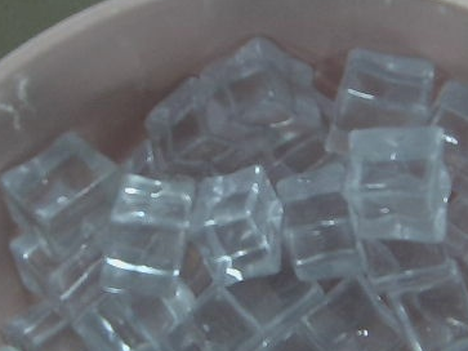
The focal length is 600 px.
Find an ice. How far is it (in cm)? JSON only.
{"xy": [396, 190], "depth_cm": 15.0}
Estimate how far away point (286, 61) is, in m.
0.15
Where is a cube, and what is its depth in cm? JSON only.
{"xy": [384, 90], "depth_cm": 15.1}
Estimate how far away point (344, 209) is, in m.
0.16
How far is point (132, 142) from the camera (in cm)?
16.4
